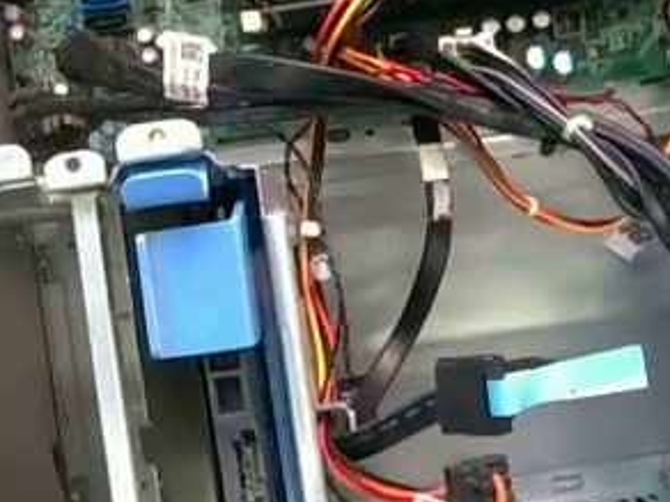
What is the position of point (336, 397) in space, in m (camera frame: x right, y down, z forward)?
(0.000, 0.041, 0.261)

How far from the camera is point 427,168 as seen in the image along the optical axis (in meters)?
0.28

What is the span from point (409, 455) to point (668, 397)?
10.0cm

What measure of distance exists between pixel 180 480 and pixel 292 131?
123mm

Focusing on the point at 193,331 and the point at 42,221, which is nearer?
the point at 193,331

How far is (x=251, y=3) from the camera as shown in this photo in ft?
1.01

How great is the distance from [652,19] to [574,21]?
1.21 inches

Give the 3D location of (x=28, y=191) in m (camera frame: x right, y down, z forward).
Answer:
(-0.068, -0.013, 0.203)

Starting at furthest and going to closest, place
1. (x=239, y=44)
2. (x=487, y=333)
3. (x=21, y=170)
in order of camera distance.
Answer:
(x=487, y=333)
(x=239, y=44)
(x=21, y=170)

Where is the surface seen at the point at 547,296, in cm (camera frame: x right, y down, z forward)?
(8.0, 1.7, 34.2)

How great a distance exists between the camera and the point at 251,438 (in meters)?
0.20

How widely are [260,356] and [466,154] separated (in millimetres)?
168

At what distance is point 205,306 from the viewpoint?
0.19m

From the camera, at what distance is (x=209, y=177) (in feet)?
0.62

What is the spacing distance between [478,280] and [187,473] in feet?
0.58

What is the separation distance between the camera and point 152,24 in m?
0.32

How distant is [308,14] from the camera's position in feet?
1.00

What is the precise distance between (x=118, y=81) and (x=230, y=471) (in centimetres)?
12.7

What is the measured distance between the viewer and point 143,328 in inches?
7.44

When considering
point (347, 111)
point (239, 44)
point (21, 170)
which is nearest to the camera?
point (21, 170)

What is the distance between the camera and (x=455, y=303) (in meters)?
0.34

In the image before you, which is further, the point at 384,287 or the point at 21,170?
the point at 384,287

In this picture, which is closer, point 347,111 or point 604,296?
point 347,111
